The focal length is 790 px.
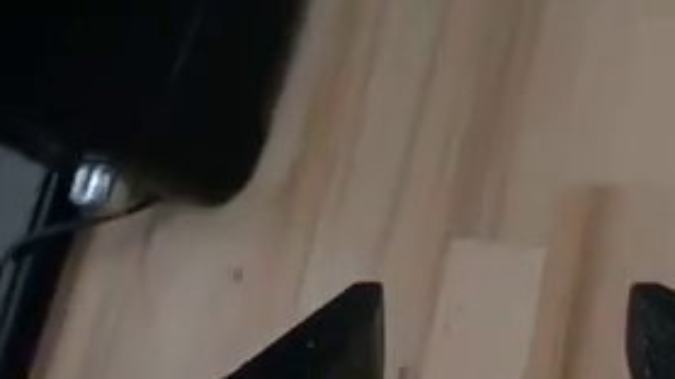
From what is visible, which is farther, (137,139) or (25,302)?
(25,302)

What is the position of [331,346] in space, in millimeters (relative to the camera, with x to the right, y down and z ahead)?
(0, 17, 84)

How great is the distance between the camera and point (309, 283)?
1.133 feet

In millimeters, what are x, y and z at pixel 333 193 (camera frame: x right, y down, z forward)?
(-1, 2, 354)

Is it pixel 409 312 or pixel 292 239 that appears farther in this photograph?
pixel 292 239

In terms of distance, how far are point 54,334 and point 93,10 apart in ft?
0.653

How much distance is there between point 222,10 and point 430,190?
13.3 centimetres

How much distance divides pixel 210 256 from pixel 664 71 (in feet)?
0.745

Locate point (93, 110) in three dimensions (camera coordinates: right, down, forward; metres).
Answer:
(-0.097, -0.032, 0.335)

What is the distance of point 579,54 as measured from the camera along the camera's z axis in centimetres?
29.5

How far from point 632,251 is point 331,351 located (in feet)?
0.661

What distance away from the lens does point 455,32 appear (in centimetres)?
33.8

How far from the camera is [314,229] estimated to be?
35.4cm

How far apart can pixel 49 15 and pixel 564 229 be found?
8.27 inches

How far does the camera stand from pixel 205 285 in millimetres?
387

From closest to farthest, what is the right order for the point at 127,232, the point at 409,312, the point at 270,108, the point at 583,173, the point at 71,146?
the point at 583,173 → the point at 409,312 → the point at 71,146 → the point at 270,108 → the point at 127,232

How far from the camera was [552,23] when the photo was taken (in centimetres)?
30.8

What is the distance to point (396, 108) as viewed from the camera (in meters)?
0.346

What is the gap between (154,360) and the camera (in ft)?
1.284

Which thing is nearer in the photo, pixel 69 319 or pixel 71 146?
pixel 71 146

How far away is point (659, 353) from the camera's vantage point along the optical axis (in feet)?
0.294

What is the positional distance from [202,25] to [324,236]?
110 millimetres

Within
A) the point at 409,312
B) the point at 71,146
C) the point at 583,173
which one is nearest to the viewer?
the point at 583,173
